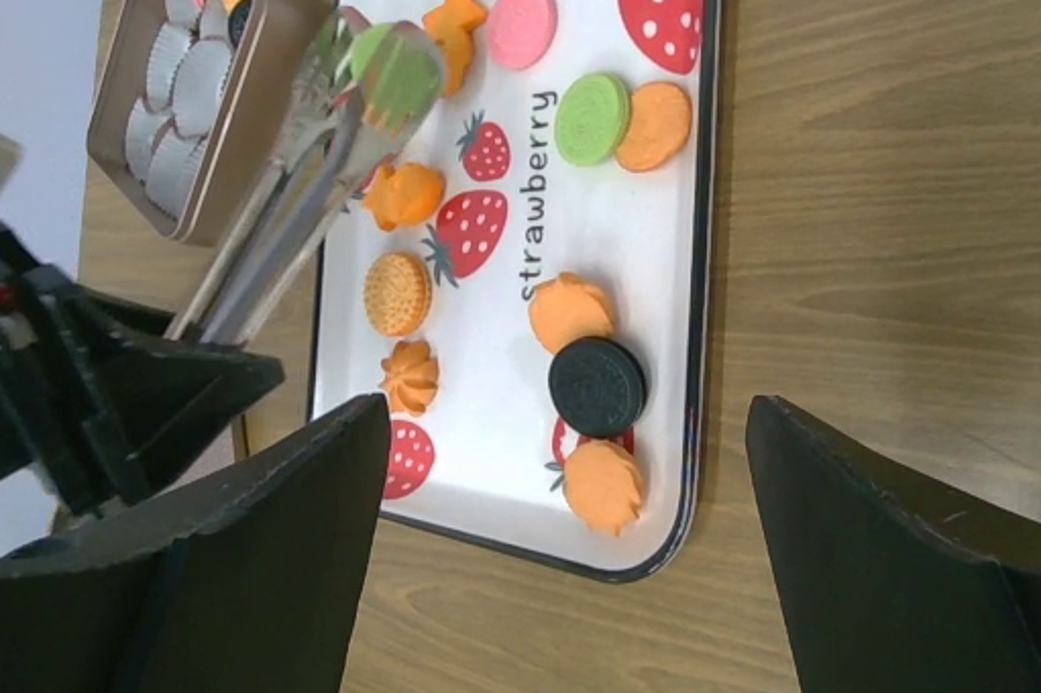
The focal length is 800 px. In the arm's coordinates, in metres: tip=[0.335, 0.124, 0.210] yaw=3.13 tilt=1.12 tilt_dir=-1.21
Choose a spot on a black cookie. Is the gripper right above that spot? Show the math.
Black cookie: at (597, 380)
Going straight down, the gripper lands at: (877, 376)
Offset right in the picture ~ -0.113 m
Offset up in the picture ~ -0.001 m
Picture right, in the arm's axes = (cos(yaw), sin(yaw)) = (cos(3.13), sin(3.13)) = (-1.000, 0.012)
Picture up, in the arm's axes = (-sin(yaw), cos(yaw)) = (-0.012, -1.000)
Move = offset right * picture right + offset up * picture up = -0.113 * (-1.000, 0.012) + (-0.001) * (-0.012, -1.000) = (0.113, 0.000) m
New position = tip + move = (0.335, 0.124) + (0.113, 0.000) = (0.448, 0.124) m
Distance to move = sqrt(0.113**2 + 0.000**2) = 0.113 m
Lined up (within 0.02 m)? 0.113 >= 0.02, so no
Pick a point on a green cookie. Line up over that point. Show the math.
Green cookie: at (593, 109)
Going straight down, the gripper lands at: (877, 376)
Offset right in the picture ~ -0.119 m
Offset up in the picture ~ 0.125 m
Picture right, in the arm's axes = (cos(yaw), sin(yaw)) = (cos(3.13), sin(3.13)) = (-1.000, 0.012)
Picture up, in the arm's axes = (-sin(yaw), cos(yaw)) = (-0.012, -1.000)
Move = offset right * picture right + offset up * picture up = -0.119 * (-1.000, 0.012) + 0.125 * (-0.012, -1.000) = (0.117, -0.126) m
New position = tip + move = (0.335, 0.124) + (0.117, -0.126) = (0.452, -0.002) m
Distance to move = sqrt(0.117**2 + (-0.126)**2) = 0.172 m
Lined up already (within 0.02 m)? 0.172 >= 0.02, so no
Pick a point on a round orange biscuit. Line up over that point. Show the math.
Round orange biscuit: at (400, 288)
Going straight down, the gripper lands at: (877, 376)
Offset right in the picture ~ -0.253 m
Offset up in the picture ~ 0.049 m
Picture right, in the arm's axes = (cos(yaw), sin(yaw)) = (cos(3.13), sin(3.13)) = (-1.000, 0.012)
Picture up, in the arm's axes = (-sin(yaw), cos(yaw)) = (-0.012, -1.000)
Move = offset right * picture right + offset up * picture up = -0.253 * (-1.000, 0.012) + 0.049 * (-0.012, -1.000) = (0.252, -0.052) m
New position = tip + move = (0.335, 0.124) + (0.252, -0.052) = (0.587, 0.072) m
Distance to move = sqrt(0.252**2 + (-0.052)**2) = 0.257 m
Lined up already (within 0.02 m)? 0.257 >= 0.02, so no
